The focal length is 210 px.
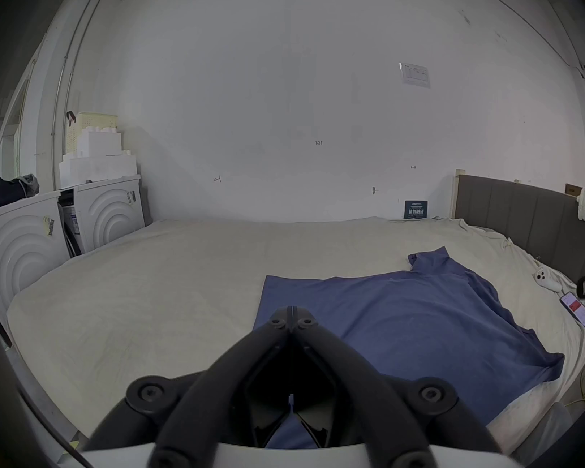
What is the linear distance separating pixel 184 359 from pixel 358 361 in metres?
0.371

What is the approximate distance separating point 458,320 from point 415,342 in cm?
13.9

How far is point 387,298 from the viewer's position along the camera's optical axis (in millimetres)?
462

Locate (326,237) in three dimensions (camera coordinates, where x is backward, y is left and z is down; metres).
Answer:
(-0.893, -0.148, 0.017)

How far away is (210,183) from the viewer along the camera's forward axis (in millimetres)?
1234

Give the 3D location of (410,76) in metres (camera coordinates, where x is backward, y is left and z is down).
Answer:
(-0.899, -0.763, -0.994)

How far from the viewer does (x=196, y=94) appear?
1.035 m

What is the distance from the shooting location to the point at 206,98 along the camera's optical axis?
1.046 m

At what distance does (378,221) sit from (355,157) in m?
0.401

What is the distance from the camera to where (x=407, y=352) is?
0.307 m

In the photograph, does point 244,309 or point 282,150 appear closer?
point 244,309

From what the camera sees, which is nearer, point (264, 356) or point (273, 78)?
point (264, 356)

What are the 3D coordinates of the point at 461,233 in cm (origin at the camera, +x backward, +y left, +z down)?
(-79.3, -83.5, 1.4)

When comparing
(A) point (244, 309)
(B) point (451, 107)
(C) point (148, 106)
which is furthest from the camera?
(C) point (148, 106)

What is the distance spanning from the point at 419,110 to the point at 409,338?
1304 millimetres

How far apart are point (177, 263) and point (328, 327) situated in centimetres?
54.8

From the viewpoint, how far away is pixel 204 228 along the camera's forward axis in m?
1.059

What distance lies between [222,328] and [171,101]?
147.0 cm

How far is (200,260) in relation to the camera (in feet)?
2.244

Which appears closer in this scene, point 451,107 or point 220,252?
point 220,252

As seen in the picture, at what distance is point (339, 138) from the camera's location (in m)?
1.089

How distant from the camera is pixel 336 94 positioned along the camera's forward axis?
3.278 ft

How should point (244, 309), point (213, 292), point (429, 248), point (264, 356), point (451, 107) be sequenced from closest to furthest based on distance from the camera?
point (264, 356) → point (244, 309) → point (213, 292) → point (429, 248) → point (451, 107)
